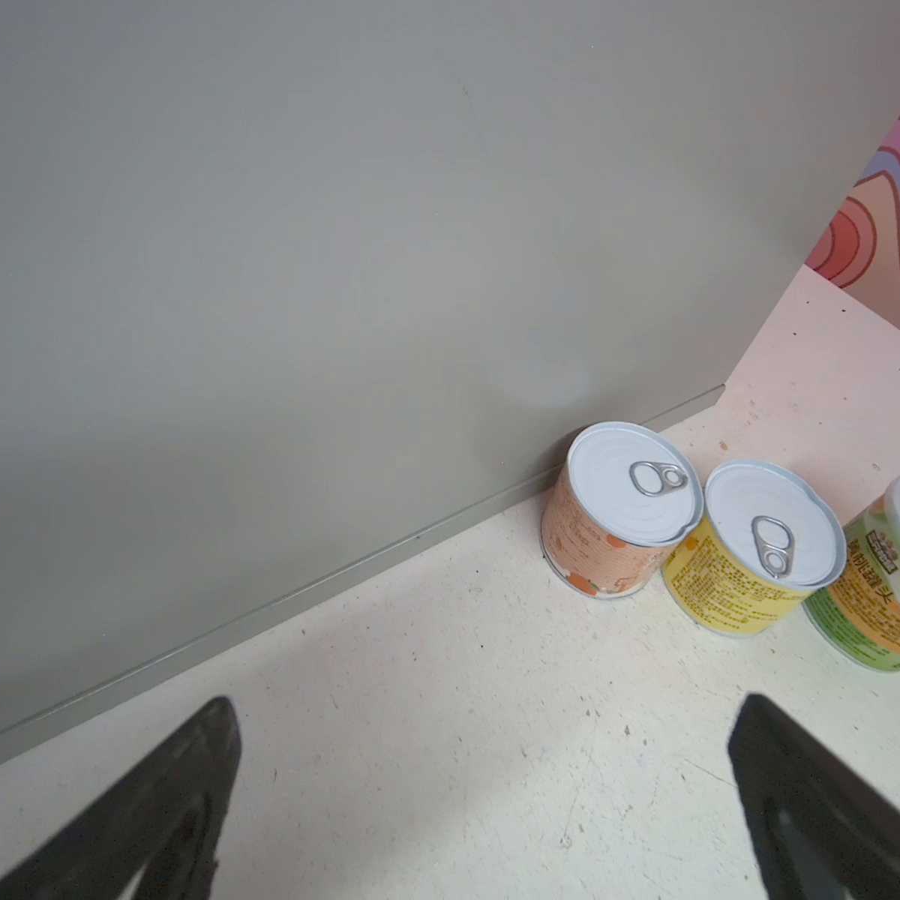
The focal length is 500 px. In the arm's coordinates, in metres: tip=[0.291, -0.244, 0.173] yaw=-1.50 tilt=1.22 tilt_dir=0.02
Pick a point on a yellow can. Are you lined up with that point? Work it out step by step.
Yellow can: at (751, 560)
Where the gripper would land, going straight down: (418, 852)
Offset right in the image ≈ 0.153 m
Offset up in the image ≈ 0.103 m
Image right, in the arm's axes = (cos(yaw), sin(yaw)) = (cos(-1.50), sin(-1.50)) = (0.071, -0.997)
Image up, in the arm's axes = (-sin(yaw), cos(yaw)) = (0.997, 0.071)
Move = offset right * image right + offset up * image up = 0.153 * (0.071, -0.997) + 0.103 * (0.997, 0.071) = (0.114, -0.145) m
Target = tip + move = (0.291, -0.244) + (0.114, -0.145) = (0.405, -0.389) m
Length of the move = sqrt(0.114^2 + (-0.145)^2) = 0.184 m
Lined up (within 0.02 m)? 0.184 >= 0.02, so no
